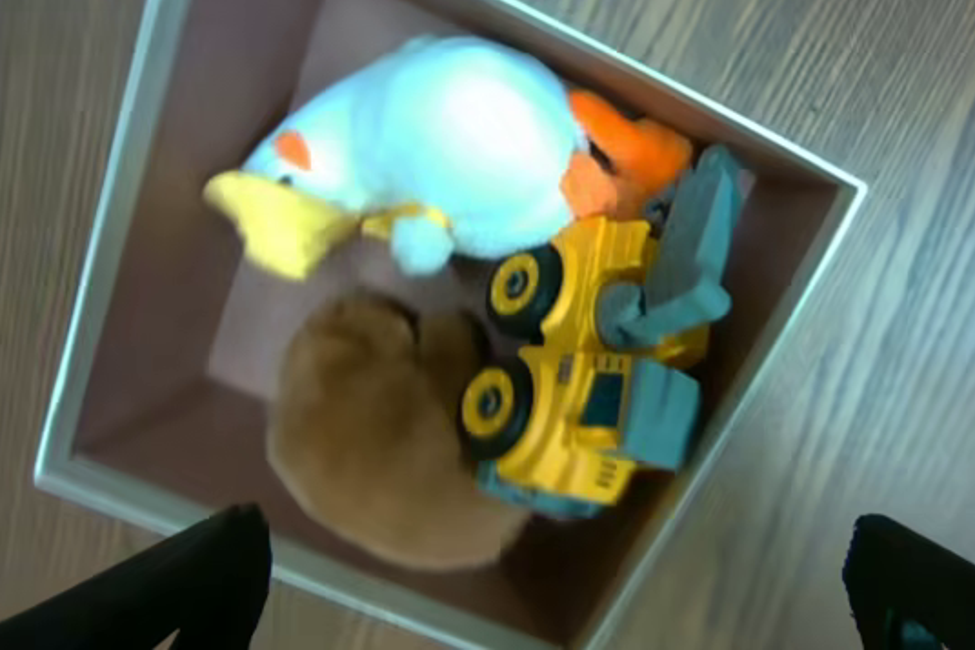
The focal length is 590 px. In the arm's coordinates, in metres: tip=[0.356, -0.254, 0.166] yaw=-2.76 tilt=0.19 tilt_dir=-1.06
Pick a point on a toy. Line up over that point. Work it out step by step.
Toy: at (577, 410)
Spot straight below the gripper: (566, 347)
Offset right in the picture ≈ 0.004 m
Offset up in the picture ≈ -0.019 m
Picture right, in the arm's axes = (cos(yaw), sin(yaw)) = (cos(-2.76), sin(-2.76)) = (-0.928, -0.372)
Picture up, in the arm's axes = (-sin(yaw), cos(yaw)) = (0.372, -0.928)
Move = offset right × picture right + offset up × picture up = 0.004 × (-0.928, -0.372) + (-0.019) × (0.372, -0.928) = (-0.011, 0.016) m
New position = tip + move = (0.356, -0.254) + (-0.011, 0.016) = (0.345, -0.238) m
Distance to move = √((-0.011)² + 0.016²) = 0.019 m
Lined up before the move (within 0.02 m)? 0.019 < 0.02, so yes
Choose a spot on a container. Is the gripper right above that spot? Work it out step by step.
Container: at (184, 323)
Spot straight below the gripper: (566, 347)
Offset right in the picture ≈ -0.149 m
Offset up in the picture ≈ -0.005 m, after correcting for the viewing angle (in raw pixels, the point is above the landing spot)
Picture right, in the arm's axes = (cos(yaw), sin(yaw)) = (cos(-2.76), sin(-2.76)) = (-0.928, -0.372)
Picture up, in the arm's axes = (-sin(yaw), cos(yaw)) = (0.372, -0.928)
Move = offset right × picture right + offset up × picture up = -0.149 × (-0.928, -0.372) + (-0.005) × (0.372, -0.928) = (0.136, 0.060) m
New position = tip + move = (0.356, -0.254) + (0.136, 0.060) = (0.492, -0.194) m
Distance to move = √(0.136² + 0.060²) = 0.149 m
Lined up (within 0.02 m)? 0.149 ≥ 0.02, so no
